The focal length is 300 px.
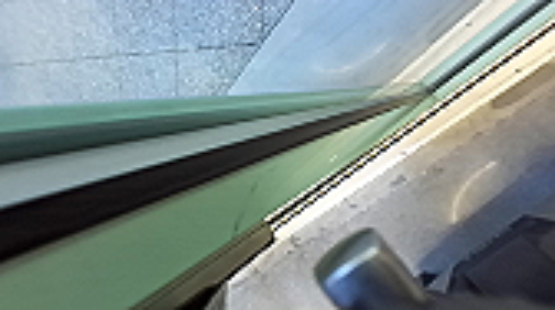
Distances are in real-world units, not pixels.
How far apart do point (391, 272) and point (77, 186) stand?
6.22 inches

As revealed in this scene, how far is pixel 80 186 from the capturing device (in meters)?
0.11

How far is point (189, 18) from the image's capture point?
3.639 ft

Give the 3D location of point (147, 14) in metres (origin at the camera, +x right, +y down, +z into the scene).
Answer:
(-0.514, -0.559, 1.182)

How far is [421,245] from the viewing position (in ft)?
3.34

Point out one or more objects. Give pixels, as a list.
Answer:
- pale strip [404,143]

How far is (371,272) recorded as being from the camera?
164 mm

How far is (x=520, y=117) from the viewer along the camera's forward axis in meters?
0.80

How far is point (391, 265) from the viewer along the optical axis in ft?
0.55

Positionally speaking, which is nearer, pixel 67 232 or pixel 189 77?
pixel 67 232

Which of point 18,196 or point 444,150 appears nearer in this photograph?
point 18,196

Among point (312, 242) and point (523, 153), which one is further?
point (312, 242)

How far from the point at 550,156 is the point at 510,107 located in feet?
0.54

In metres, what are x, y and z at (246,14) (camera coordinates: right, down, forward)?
(-0.104, -0.482, 1.021)

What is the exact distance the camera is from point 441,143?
91.3cm

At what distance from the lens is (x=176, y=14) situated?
112.6 centimetres

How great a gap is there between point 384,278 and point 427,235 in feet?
3.18

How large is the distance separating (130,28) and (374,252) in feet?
4.54
